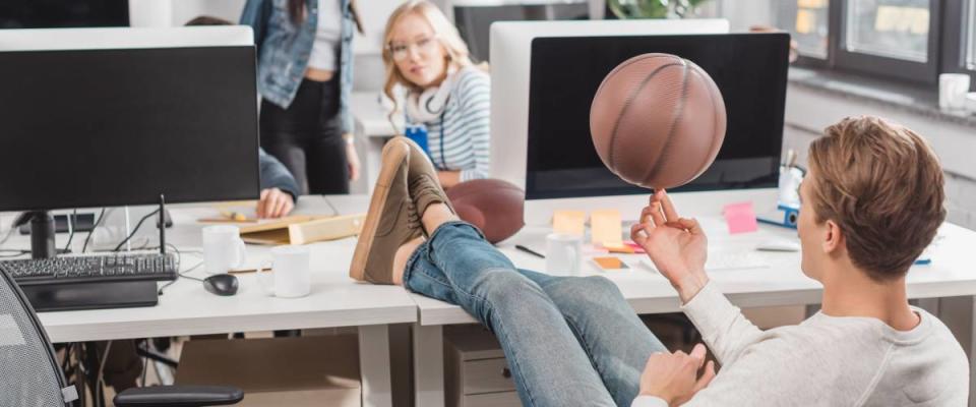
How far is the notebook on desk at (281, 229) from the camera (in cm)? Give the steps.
Edge pixels: (200, 221), (364, 214)
True size ≈ 35.8 cm
Size in pixels = √((364 - 200)² + (221 - 214)²) = 164 px
Focal length ≈ 1160 px
Depth = focal length · true size / size in pixels = 1160 · 35.8 / 164 = 253.2 cm
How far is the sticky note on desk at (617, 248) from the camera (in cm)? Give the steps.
Edge pixels: (602, 246), (637, 247)
True size ≈ 7.3 cm
Size in pixels = √((637 - 602)² + (247 - 246)²) = 35 px
Depth = focal length · true size / size in pixels = 1160 · 7.3 / 35 = 241.9 cm
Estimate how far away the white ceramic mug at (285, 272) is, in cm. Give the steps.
Edge pixels: (286, 245), (286, 298)
True size ≈ 9.4 cm
Size in pixels = 298 - 245 = 53 px
Depth = focal length · true size / size in pixels = 1160 · 9.4 / 53 = 205.7 cm
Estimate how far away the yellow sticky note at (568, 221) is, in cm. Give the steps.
Edge pixels: (551, 222), (585, 222)
True size ≈ 7.2 cm
Size in pixels = 585 - 551 = 34 px
Depth = focal length · true size / size in pixels = 1160 · 7.2 / 34 = 245.6 cm
